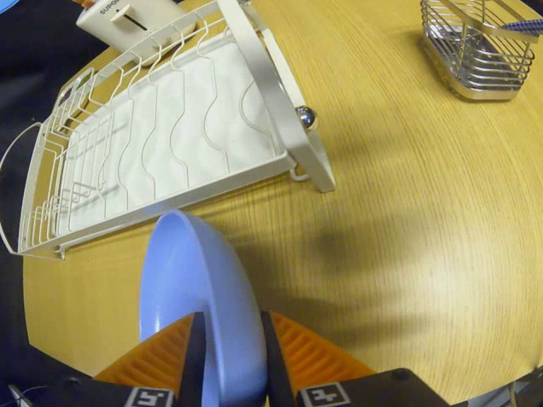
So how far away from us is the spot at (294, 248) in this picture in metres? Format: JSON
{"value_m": 0.218}
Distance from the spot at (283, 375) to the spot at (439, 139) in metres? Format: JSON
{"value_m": 0.218}
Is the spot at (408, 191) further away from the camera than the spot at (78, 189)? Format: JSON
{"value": false}
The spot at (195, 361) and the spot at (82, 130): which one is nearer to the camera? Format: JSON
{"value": "spot at (195, 361)"}
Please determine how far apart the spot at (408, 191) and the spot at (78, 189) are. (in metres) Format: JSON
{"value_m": 0.414}
